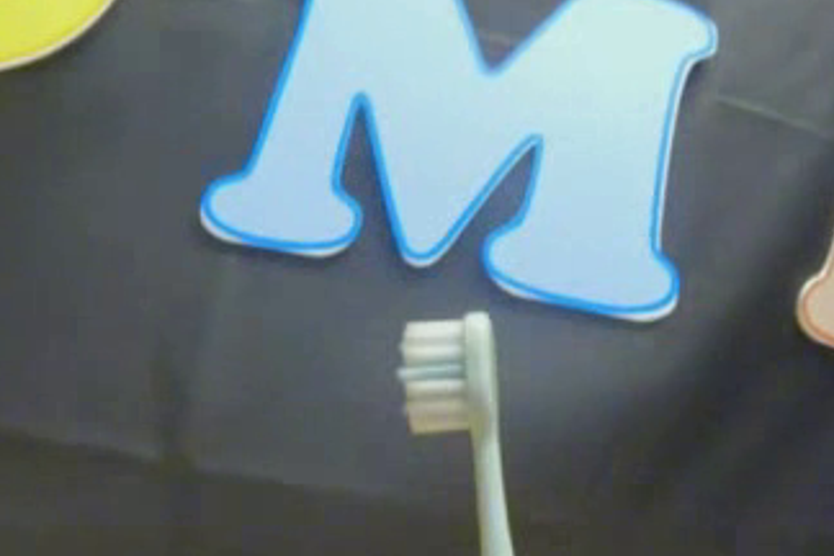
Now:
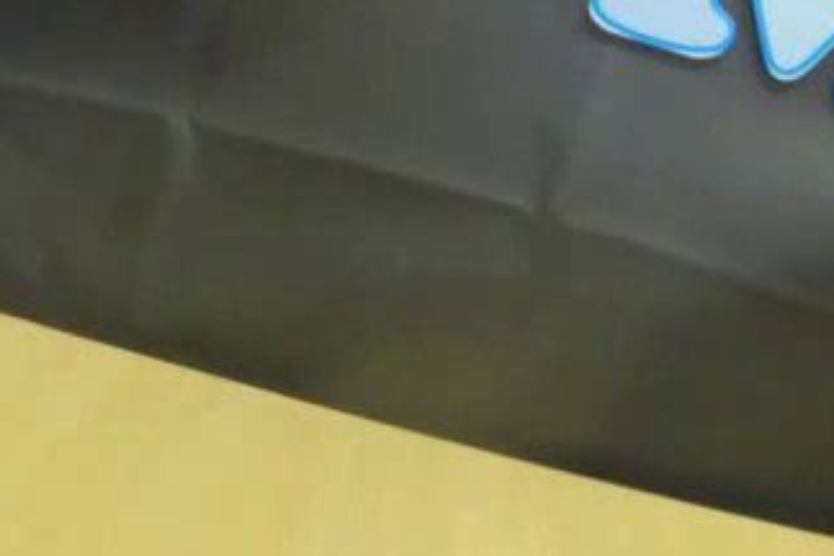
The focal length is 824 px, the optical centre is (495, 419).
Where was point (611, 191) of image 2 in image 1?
[240, 418]
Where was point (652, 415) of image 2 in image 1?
out of view
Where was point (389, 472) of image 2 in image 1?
out of view
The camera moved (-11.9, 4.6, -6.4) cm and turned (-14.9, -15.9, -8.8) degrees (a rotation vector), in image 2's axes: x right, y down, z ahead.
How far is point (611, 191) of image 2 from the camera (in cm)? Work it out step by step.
Match in image 1: (240, 418)
Lens distortion: too large to triangulate
Depth ≈ 74.7 cm
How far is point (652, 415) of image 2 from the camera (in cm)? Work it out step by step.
Match in image 1: out of view, so can't triangulate
Depth ≈ 84.6 cm
